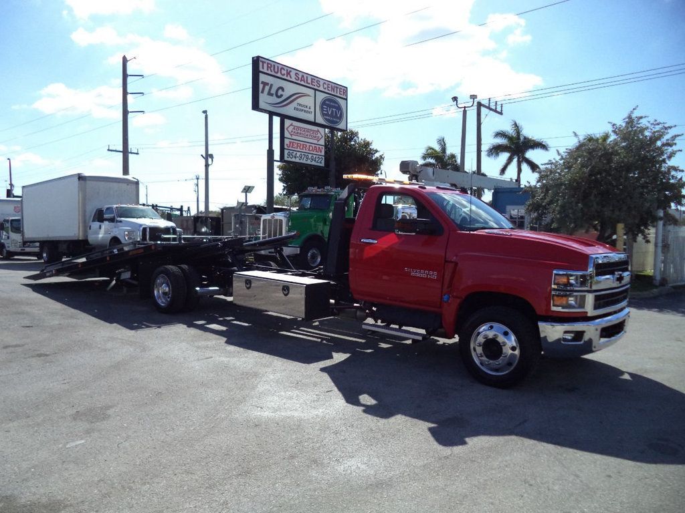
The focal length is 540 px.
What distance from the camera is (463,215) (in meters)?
6.45

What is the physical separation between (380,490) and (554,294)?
8.99 feet

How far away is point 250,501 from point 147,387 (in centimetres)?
267

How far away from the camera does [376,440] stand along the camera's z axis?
14.2 ft

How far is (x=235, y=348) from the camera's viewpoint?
24.1 ft

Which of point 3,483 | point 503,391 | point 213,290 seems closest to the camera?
point 3,483

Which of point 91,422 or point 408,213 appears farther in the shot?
point 408,213

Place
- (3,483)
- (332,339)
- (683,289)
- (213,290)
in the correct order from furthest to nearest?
(683,289) > (213,290) > (332,339) > (3,483)

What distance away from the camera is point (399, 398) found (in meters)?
5.34

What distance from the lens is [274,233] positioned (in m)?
12.0

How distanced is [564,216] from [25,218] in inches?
854

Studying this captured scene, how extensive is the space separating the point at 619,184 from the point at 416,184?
934 centimetres

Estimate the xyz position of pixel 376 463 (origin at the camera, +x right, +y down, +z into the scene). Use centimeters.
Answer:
(25, 151, 391)

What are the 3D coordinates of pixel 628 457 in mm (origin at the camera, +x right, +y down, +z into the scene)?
(2146, 1514, 4031)

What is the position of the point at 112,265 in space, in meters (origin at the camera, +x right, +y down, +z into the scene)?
(-4.86, 0.19, 11.35)

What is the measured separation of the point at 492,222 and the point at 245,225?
48.3 feet

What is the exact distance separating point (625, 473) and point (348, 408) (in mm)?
2308

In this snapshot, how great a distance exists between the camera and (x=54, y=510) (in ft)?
10.7

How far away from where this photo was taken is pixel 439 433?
4.49 metres

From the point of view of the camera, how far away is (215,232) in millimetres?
25516

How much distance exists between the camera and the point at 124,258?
1057 centimetres

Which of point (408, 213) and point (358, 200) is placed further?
point (358, 200)

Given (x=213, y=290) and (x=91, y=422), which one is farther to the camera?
(x=213, y=290)
